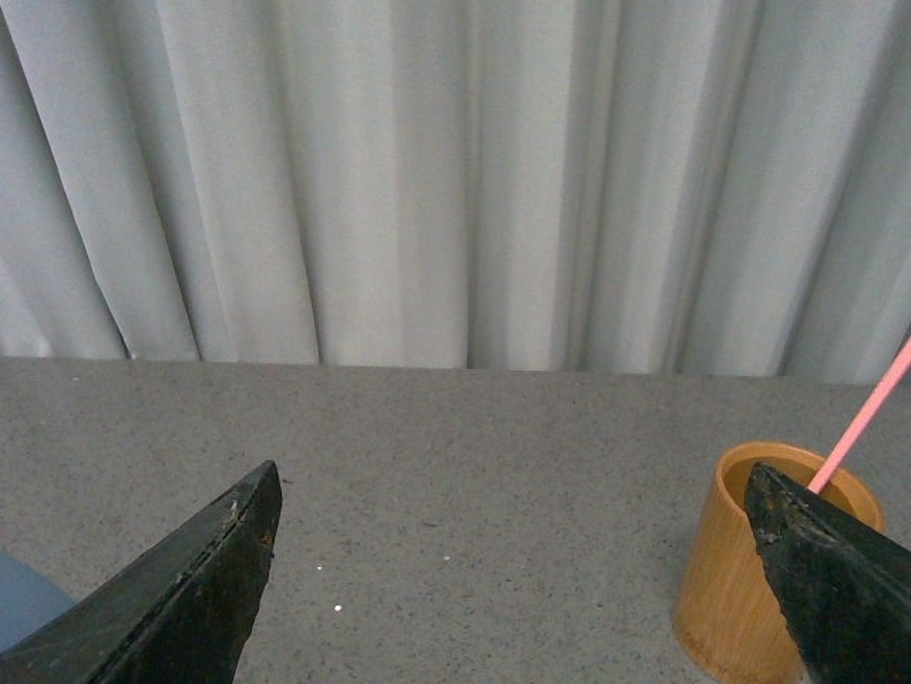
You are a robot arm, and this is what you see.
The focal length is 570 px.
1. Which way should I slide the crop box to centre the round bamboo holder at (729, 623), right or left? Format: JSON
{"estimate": "right"}
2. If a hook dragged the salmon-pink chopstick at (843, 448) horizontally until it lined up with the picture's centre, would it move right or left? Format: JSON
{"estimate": "left"}
